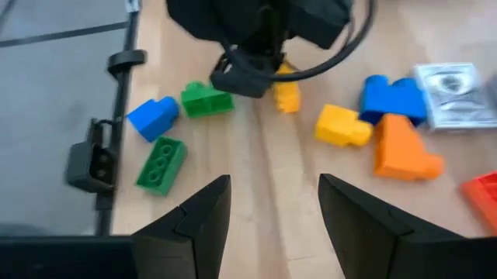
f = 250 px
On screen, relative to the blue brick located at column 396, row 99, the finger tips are lower.
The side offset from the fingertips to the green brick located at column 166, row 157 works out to 10.5 cm to the left.
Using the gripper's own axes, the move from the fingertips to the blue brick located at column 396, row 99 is 15.1 cm to the right, 0.2 cm up and 17.9 cm forward.
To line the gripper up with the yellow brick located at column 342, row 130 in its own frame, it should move 8.8 cm to the right and 2.8 cm down.
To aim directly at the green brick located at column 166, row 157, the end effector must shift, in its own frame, down.
